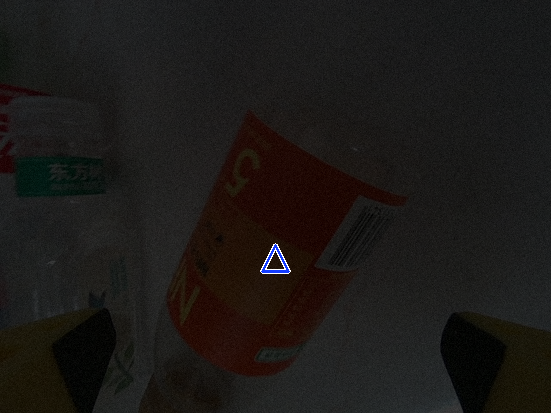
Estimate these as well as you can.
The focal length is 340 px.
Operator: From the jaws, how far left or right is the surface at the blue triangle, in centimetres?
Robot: left 0.1cm
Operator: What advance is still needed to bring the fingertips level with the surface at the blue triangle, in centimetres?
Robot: 0.8cm
